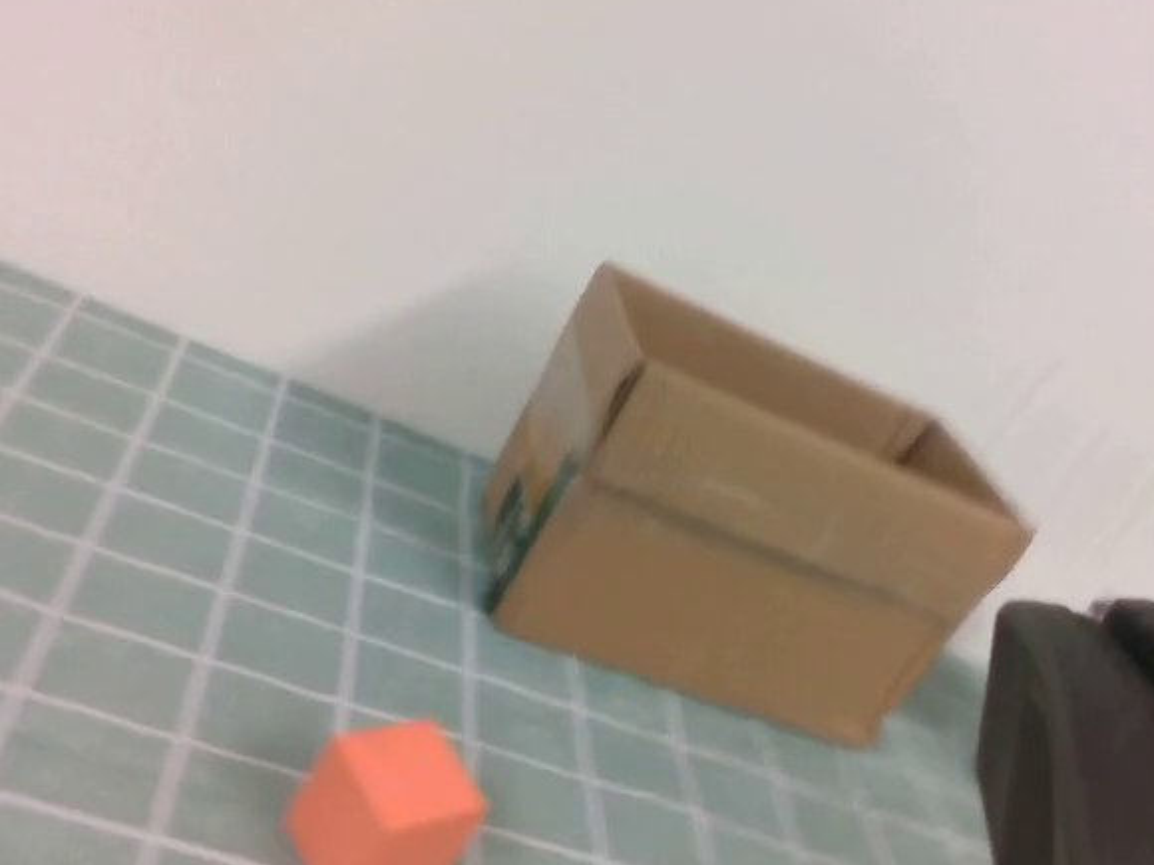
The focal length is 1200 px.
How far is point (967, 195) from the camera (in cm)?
60.2
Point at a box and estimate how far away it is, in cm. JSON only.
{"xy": [737, 539], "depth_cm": 49.3}
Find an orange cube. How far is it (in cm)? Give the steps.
Position in the image: (386, 810)
Edges: (293, 839), (473, 781)
Size in pixels = sqrt((473 - 293)**2 + (839 - 781)**2) = 189 px
Real size ~ 5.4 cm
Depth = focal length * real size / size in pixels = 1200 * 5.4 / 189 = 34.3 cm
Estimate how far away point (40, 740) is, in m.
0.34
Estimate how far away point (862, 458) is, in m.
0.48
